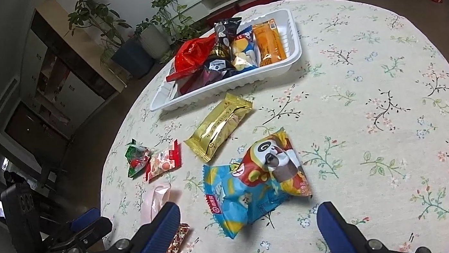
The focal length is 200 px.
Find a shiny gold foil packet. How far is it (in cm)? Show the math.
Position in the image: (218, 126)
Opposite edges: (195, 154), (241, 97)
Size in pixels = √((241 − 195)² + (154 − 97)²) = 73 px
Real size ≈ 8.5 cm
Distance = focal length × real size ÷ size in pixels = 200 × 8.5 ÷ 73 = 23.3 cm
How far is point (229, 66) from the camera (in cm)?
24.5
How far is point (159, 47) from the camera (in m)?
1.818
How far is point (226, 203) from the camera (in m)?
0.138
